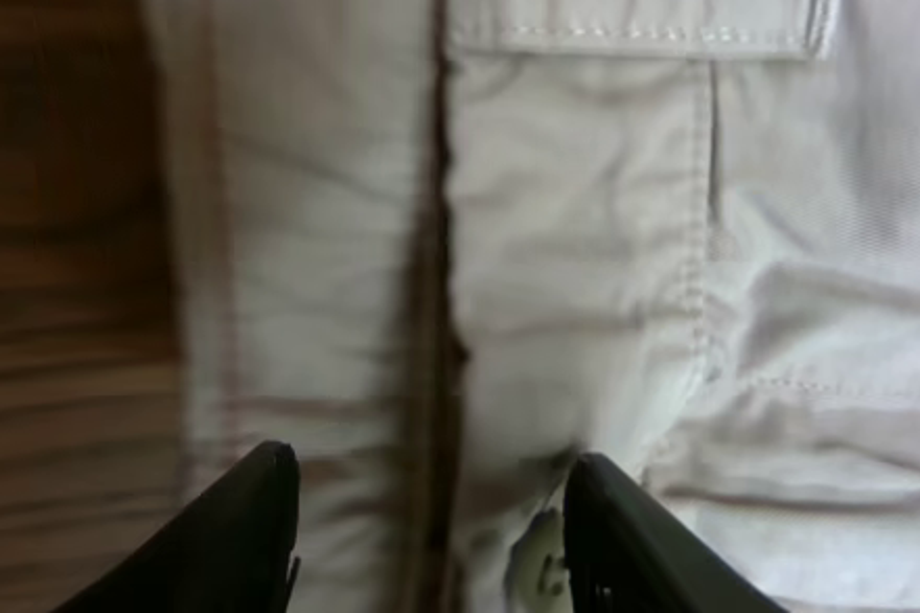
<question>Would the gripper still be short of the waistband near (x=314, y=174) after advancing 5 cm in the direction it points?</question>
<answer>no</answer>
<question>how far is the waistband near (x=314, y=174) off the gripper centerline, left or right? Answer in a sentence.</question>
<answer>The lateral move that lines the hand up with the waistband near (x=314, y=174) is 0.019 m left.</answer>
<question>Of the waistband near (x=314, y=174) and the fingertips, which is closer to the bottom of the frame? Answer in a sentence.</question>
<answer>The fingertips are nearer the bottom of the frame than the waistband near (x=314, y=174).</answer>
